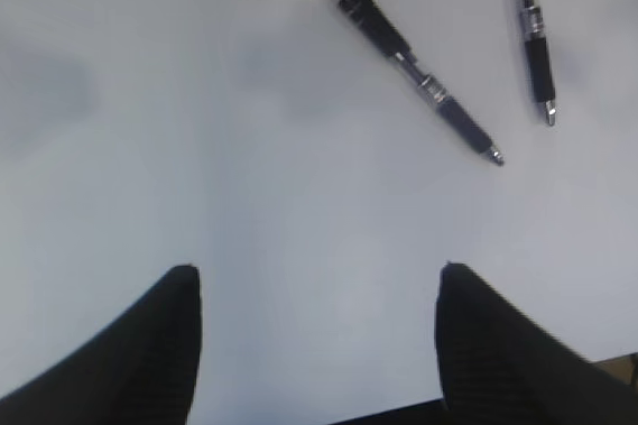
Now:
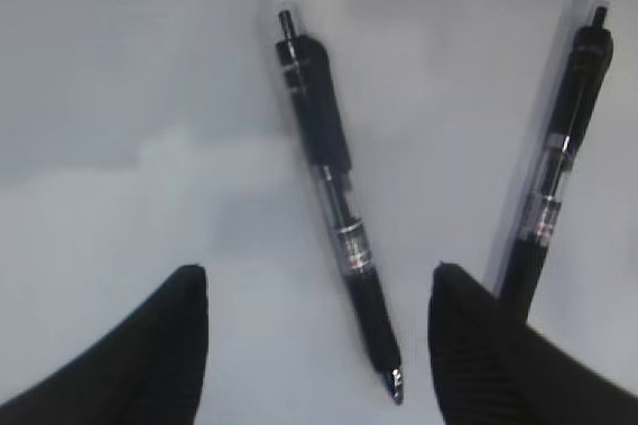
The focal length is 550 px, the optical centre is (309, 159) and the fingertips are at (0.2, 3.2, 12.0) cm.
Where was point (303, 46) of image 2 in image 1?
out of view
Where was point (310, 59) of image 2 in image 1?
[360, 2]
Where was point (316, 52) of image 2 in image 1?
out of view
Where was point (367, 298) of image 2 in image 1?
[454, 116]
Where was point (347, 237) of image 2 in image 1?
[426, 87]
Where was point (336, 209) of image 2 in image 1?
[415, 75]
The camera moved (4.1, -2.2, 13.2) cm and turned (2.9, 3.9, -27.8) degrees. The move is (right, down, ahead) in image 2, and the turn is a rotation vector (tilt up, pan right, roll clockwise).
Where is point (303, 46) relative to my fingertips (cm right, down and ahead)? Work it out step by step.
Same point in image 1: out of view, so can't triangulate
Estimated depth ≈ 17.8 cm
Right of the camera = (x − centre x) × depth / focal length = (303 − 309) × 17.8 / 550 = -0.2 cm
Down from the camera = (y − centre y) × depth / focal length = (46 − 159) × 17.8 / 550 = -3.7 cm
Offset = (right, down, depth) − fingertips = (-0.2, -3.7, 17.8) − (0.2, 3.2, 12.0) = (-0.4, -6.9, 5.8) cm
Would closing now pinch that exact spot? no
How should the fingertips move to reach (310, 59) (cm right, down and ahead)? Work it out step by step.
Same point in image 1: (360, 2)
Lens distortion: small
Without the rotation = (360, 2) rotated by (-2.9, -3.9, 27.8) degrees = (383, 64)
Shift in x = 383 − 310 = 73 px
Pixels from centre = 383 − 309 = 74 px
Depth = (focal length × move right − pixels from centre × move ahead) / shift = (550 × 4.1 − 74 × 13.2) / 73 = (2255 − 976.8) / 73 = 1278.2 / 73 = 17.5 cm
Right of the camera = (x − centre x) × depth / focal length = (310 − 309) × 17.5 / 550 = 0.0 cm
Down from the camera = (y − centre y) × depth / focal length = (59 − 159) × 17.5 / 550 = -3.2 cm
Offset = (right, down, depth) − fingertips = (0.0, -3.2, 17.5) − (0.2, 3.2, 12.0) = (-0.2, -6.4, 5.5) cm
Would closing now pinch that exact spot? no
